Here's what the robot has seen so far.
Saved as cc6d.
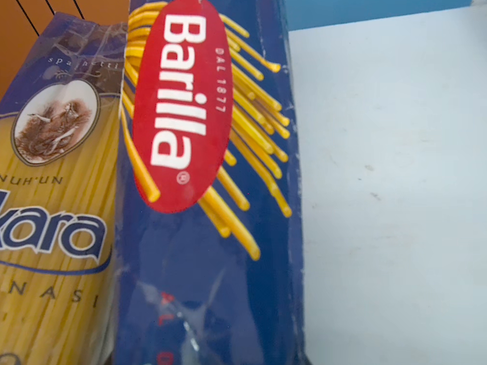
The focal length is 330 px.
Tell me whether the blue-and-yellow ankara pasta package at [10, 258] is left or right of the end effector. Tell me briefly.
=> My answer: left.
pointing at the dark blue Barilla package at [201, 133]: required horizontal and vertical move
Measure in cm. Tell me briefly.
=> Roughly 0.4 centimetres left and 5.8 centimetres up.
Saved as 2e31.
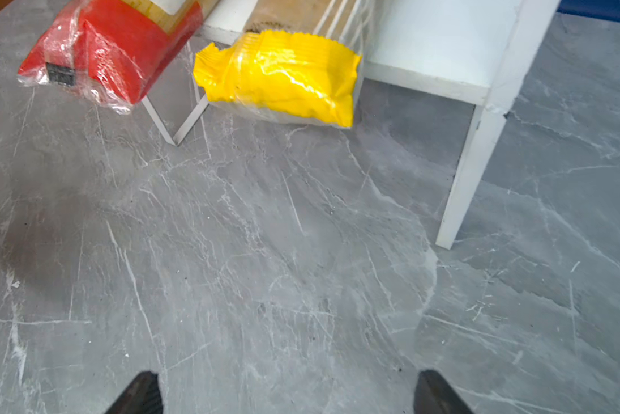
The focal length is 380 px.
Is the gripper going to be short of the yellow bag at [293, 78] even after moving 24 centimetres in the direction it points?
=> no
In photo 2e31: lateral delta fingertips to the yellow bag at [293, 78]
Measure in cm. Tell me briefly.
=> Just about 0.2 centimetres left.
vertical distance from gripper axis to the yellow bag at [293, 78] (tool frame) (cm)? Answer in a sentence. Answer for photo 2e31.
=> Moving 5.0 centimetres up aligns it.
